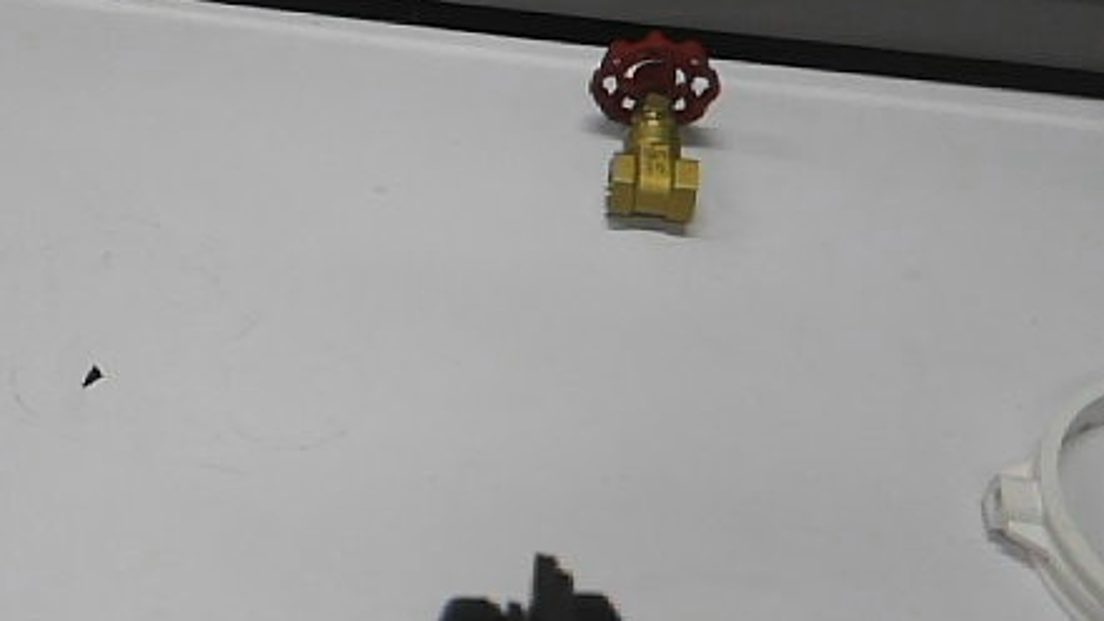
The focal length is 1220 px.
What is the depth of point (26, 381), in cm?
40.3
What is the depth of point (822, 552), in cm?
38.9
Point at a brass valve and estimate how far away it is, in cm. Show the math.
Position in the image: (657, 86)
Endpoints: (638, 214), (661, 36)
Size in the image = √((661 − 638)² + (214 − 36)²) = 179 px
Real size ≈ 7.2 cm
Depth = focal length × real size / size in the image = 1220 × 7.2 / 179 = 49.1 cm
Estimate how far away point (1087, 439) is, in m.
0.431
